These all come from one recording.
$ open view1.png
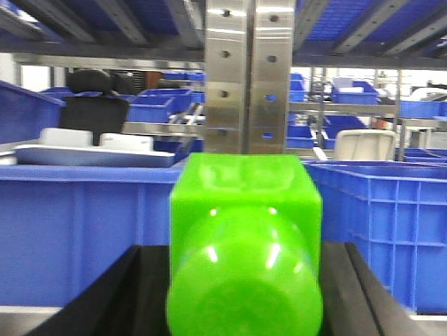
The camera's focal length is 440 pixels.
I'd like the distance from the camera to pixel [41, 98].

~1061 millimetres

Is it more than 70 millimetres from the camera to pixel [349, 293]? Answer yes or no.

yes

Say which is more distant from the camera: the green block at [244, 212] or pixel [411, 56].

pixel [411, 56]

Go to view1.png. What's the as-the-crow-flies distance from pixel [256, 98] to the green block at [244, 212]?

~494 millimetres

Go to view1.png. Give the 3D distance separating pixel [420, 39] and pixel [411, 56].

~161 millimetres

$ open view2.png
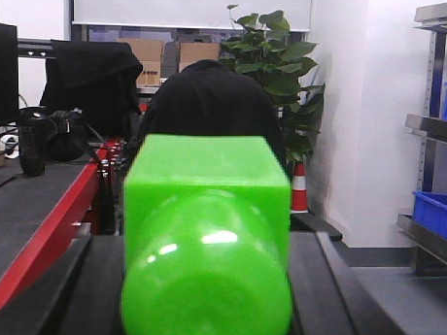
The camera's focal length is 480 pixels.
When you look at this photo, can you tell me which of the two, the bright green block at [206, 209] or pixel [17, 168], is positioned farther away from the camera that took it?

pixel [17, 168]

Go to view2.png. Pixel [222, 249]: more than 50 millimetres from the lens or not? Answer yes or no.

yes

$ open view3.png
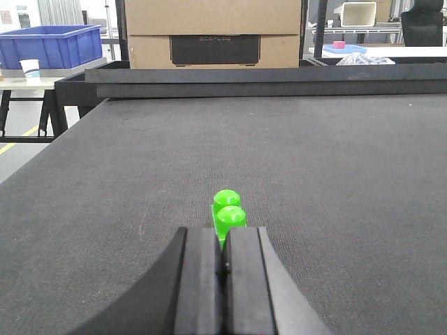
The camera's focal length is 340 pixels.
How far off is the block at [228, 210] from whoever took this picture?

~365 millimetres

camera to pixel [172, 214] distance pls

~430 millimetres

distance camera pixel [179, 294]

~81 millimetres

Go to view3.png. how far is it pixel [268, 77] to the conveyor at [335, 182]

~529 millimetres

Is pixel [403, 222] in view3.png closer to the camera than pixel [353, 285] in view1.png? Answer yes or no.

no

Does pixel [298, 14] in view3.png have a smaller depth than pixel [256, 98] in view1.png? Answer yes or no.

no

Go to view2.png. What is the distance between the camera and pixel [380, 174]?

~2885 millimetres

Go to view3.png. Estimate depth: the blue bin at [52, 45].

~1405 millimetres

